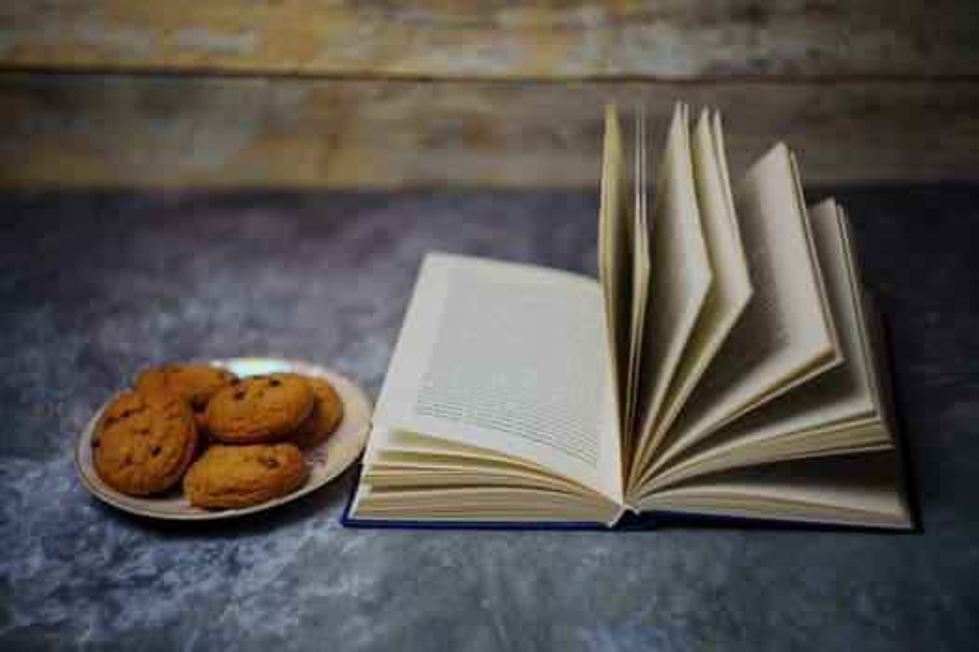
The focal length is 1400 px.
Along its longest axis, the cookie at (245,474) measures 6.3 cm.
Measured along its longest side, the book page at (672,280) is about 18.9 cm.
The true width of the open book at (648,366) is 25.8 cm.
